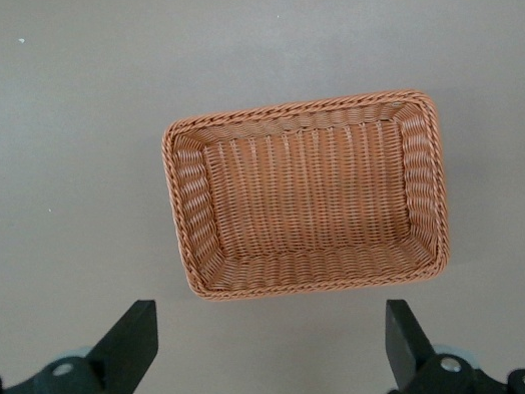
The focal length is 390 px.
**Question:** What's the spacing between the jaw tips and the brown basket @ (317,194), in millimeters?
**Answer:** approx. 381 millimeters

